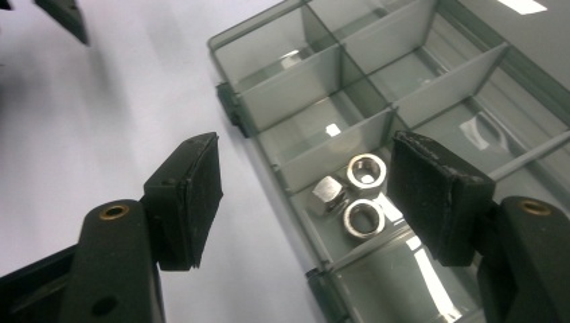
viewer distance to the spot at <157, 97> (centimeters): 22.2
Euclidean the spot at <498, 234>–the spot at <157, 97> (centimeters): 22.3
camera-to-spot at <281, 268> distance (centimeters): 15.8
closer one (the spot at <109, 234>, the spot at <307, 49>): spot at <109, 234>
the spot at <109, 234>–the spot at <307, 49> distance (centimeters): 18.6
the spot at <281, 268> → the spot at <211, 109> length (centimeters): 11.9
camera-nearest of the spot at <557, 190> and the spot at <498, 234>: spot at <498, 234>
